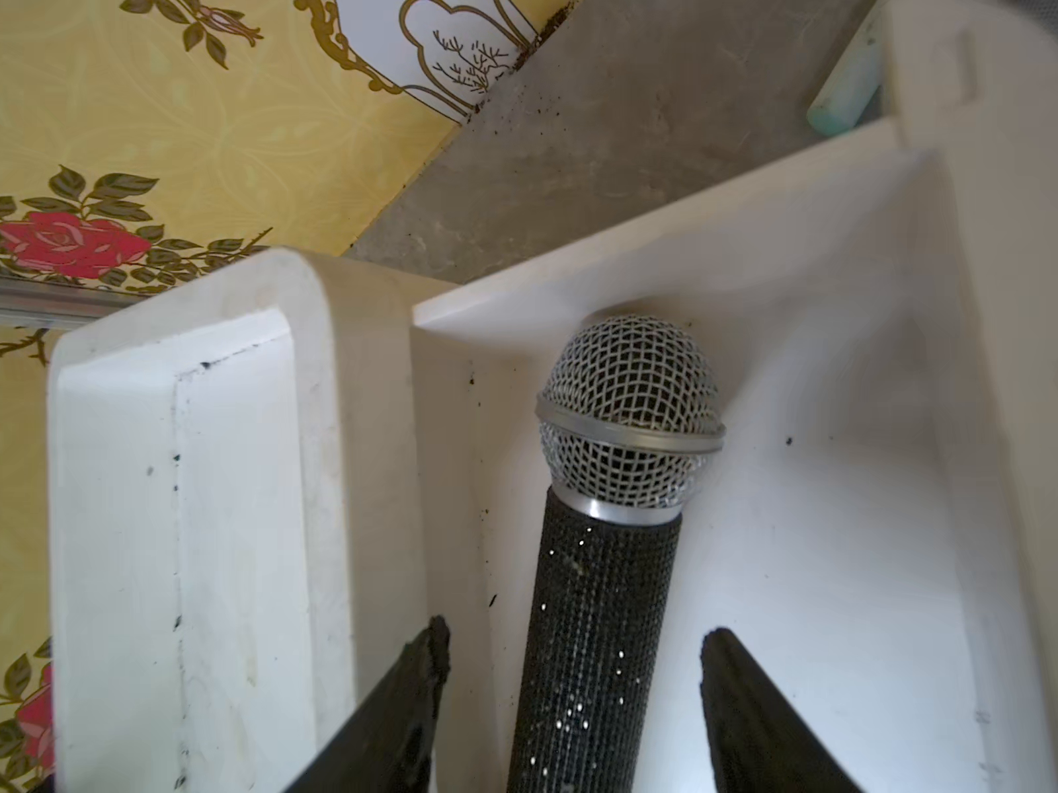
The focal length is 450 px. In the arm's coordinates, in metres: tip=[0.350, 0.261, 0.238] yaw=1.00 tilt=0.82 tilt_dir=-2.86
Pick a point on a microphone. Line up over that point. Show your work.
Microphone: pixel (625, 411)
Going straight down, the gripper lands at: (648, 602)
Gap right in the picture ≈ 0.002 m
Gap up in the picture ≈ 0.048 m
Picture right, in the arm's axes = (cos(yaw), sin(yaw)) = (cos(1.00), sin(1.00)) = (0.540, 0.841)
Picture up, in the arm's axes = (-sin(yaw), cos(yaw)) = (-0.841, 0.540)
Move = gap right · picture right + gap up · picture up = 0.002 · (0.540, 0.841) + 0.048 · (-0.841, 0.540) = (-0.039, 0.028) m
Goal = tip + move = (0.350, 0.261) + (-0.039, 0.028) = (0.311, 0.289) m
Distance to move = √((-0.039)² + 0.028²) = 0.048 m
Lined up before the move (within 0.02 m)? 0.048 ≥ 0.02, so no
